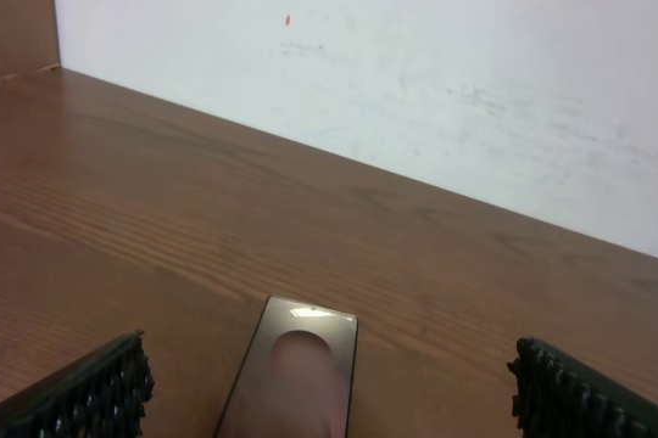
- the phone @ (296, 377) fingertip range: 20 cm
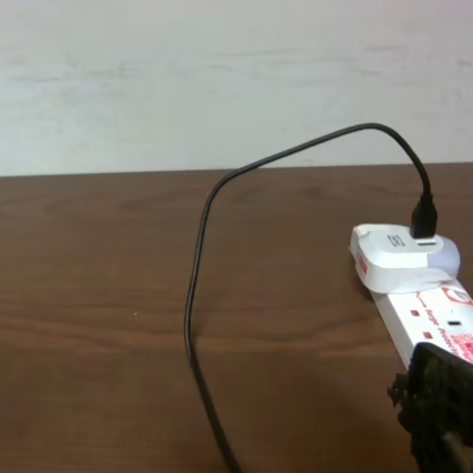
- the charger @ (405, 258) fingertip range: 28 cm
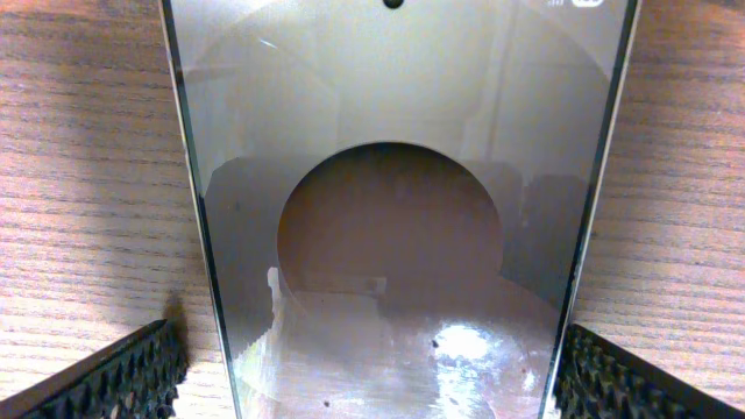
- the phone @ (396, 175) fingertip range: 5 cm
